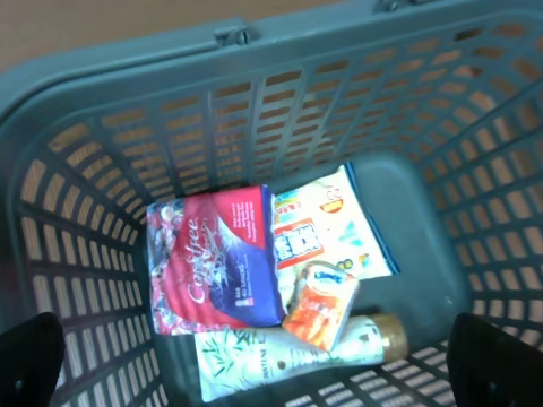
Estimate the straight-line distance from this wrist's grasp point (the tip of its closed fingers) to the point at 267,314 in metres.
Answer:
0.250

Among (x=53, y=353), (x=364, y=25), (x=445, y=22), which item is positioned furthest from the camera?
(x=445, y=22)

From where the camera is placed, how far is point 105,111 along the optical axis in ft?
0.730

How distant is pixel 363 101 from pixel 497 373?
0.285 meters

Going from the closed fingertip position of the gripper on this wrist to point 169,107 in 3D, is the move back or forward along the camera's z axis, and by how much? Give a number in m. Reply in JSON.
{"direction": "forward", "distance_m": 0.149}

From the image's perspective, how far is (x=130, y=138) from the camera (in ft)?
0.845

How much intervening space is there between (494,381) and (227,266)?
283mm

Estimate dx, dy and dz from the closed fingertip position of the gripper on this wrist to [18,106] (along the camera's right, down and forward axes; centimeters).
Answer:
(-12.7, -8.5, 9.0)

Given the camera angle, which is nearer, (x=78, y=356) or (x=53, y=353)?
(x=53, y=353)

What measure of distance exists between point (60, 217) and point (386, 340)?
0.323m

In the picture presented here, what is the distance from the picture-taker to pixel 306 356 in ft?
1.194

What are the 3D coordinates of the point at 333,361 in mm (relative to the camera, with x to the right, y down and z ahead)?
(61, 157, 369)

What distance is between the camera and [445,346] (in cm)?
9.0

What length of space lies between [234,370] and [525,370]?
0.339m

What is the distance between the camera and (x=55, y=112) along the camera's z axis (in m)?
0.203

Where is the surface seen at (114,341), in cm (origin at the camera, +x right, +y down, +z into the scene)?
(-12.4, 10.9, 28.1)

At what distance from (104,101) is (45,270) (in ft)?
0.356

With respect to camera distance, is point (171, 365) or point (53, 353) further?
point (171, 365)

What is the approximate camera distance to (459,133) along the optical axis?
1.273 feet

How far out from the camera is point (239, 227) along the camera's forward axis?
0.346 meters

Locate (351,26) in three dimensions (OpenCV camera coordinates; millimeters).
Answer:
(51, -114, 240)

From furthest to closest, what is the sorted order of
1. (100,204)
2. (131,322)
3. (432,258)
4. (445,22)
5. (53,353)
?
(432,258), (131,322), (100,204), (445,22), (53,353)

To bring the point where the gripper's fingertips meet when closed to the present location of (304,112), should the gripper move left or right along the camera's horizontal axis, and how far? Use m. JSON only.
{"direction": "right", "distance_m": 0.035}

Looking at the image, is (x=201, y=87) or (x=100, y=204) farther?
(x=100, y=204)

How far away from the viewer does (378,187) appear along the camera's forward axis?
0.468m

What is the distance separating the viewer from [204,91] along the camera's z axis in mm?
242

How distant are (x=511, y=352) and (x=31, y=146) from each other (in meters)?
0.234
